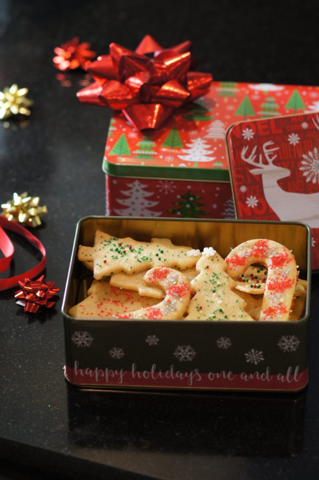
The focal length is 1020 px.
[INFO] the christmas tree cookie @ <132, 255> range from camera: 80.4 centimetres
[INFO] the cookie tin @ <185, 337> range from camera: 72.6 centimetres
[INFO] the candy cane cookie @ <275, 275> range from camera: 77.3 centimetres
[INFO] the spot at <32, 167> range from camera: 102.7 centimetres
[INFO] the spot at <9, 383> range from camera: 78.1 centimetres
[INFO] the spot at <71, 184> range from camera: 100.2 centimetres
